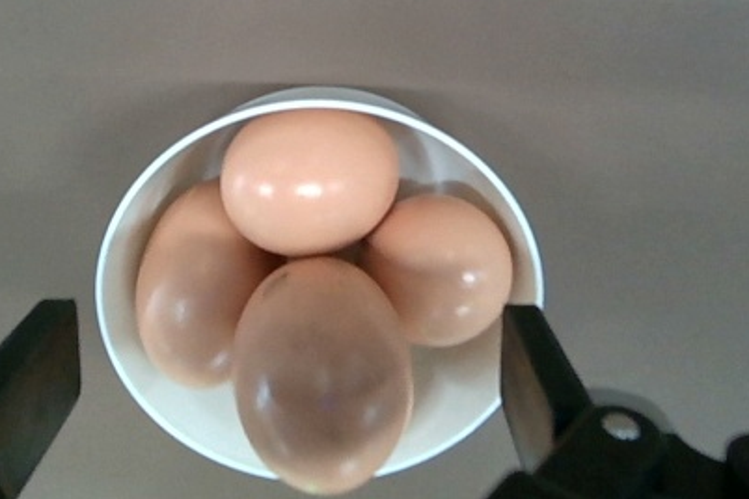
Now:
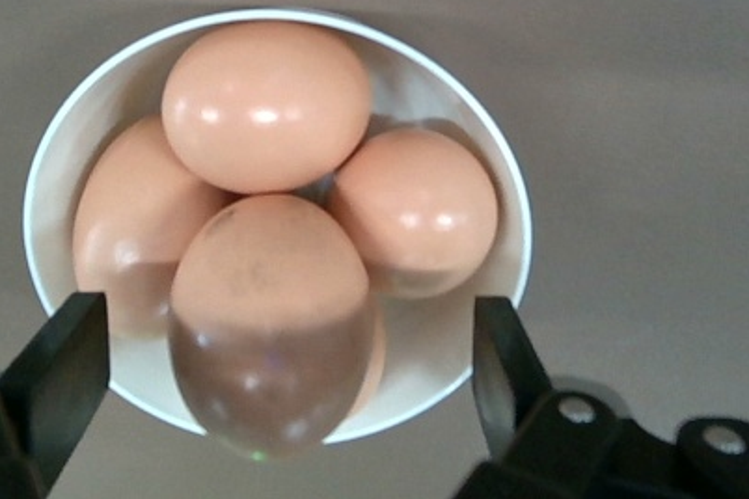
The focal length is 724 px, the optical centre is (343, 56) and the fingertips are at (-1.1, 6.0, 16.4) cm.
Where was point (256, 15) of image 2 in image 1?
[301, 105]
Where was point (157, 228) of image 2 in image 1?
[215, 286]
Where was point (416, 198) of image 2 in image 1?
[442, 258]
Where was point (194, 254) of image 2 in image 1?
[253, 312]
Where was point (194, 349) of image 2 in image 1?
[259, 397]
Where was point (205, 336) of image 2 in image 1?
[268, 384]
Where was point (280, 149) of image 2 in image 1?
[324, 218]
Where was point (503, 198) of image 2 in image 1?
[517, 254]
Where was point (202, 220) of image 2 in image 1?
[256, 280]
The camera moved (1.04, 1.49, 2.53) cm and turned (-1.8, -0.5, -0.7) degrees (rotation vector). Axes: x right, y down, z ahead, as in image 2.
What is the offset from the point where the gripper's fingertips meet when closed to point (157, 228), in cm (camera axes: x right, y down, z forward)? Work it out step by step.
In image 1: (215, 286)
Lens distortion: small
Without the rotation = (215, 286) rotated by (1.8, 0.5, 0.7) degrees = (220, 259)
Shift in x = 220 - 157 = 63 px
Pixels from centre = 220 - 343 = -123 px
Depth = (focal length * move right - pixels from centre * move ahead) / shift = (724 * 1.04 - (-123) * 2.53) / 63 = (752.96 - (-311.19)) / 63 = 1064.15 / 63 = 16.9 cm
Right of the camera = (x - centre x) * depth / focal length = (157 - 343) * 16.9 / 724 = -4.3 cm
Down from the camera = (y - centre y) * depth / focal length = (228 - 56) * 16.9 / 724 = 4.0 cm
Offset = (right, down, depth) - fingertips = (-4.3, 4.0, 16.9) - (-1.1, 6.0, 16.4) = (-3.2, -2.0, 0.5) cm
Is that point where the fingertips would close? no
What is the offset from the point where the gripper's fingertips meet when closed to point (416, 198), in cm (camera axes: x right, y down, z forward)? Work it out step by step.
In image 1: (442, 258)
Lens distortion: small
Without the rotation = (442, 258) rotated by (1.8, 0.5, 0.7) degrees = (445, 235)
Shift in y = 235 - 198 = 37 px
Pixels from centre = 235 - 56 = 179 px
Depth = (focal length * move down - pixels from centre * move ahead) / shift = (724 * 1.49 - 179 * 2.53) / 37 = (1078.76 - 452.87) / 37 = 625.89 / 37 = 16.9 cm
Right of the camera = (x - centre x) * depth / focal length = (416 - 343) * 16.9 / 724 = 1.7 cm
Down from the camera = (y - centre y) * depth / focal length = (198 - 56) * 16.9 / 724 = 3.3 cm
Offset = (right, down, depth) - fingertips = (1.7, 3.3, 16.9) - (-1.1, 6.0, 16.4) = (2.8, -2.7, 0.5) cm
Is that point where the fingertips would close? no
